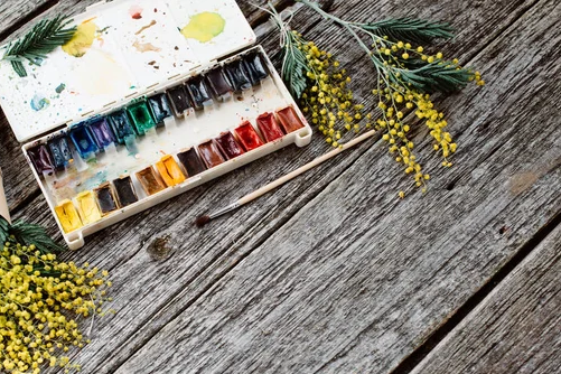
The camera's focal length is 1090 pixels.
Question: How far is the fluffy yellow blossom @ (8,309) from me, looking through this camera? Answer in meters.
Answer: 0.788m.

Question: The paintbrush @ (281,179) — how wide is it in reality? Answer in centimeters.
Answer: 0.5cm.

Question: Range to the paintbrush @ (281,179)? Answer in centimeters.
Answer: 84.1cm.

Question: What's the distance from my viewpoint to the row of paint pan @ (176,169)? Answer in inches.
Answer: 32.4in.

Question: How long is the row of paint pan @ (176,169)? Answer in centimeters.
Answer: 19.7cm.

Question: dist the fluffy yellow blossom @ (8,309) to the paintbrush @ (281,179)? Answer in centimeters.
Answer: 22.8cm.

